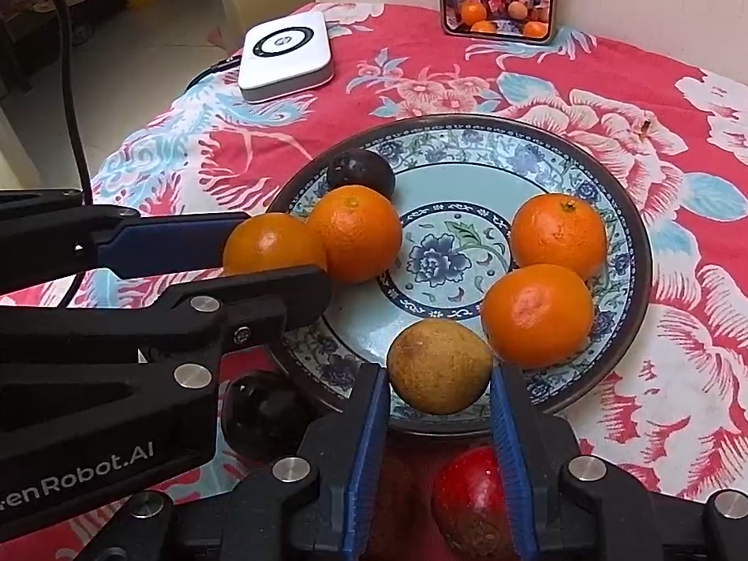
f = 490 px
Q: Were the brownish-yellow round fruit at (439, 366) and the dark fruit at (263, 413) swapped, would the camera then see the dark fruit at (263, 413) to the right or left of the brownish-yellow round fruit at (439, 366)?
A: Right
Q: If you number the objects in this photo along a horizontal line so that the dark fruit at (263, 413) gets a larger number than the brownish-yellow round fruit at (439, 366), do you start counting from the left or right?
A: Right
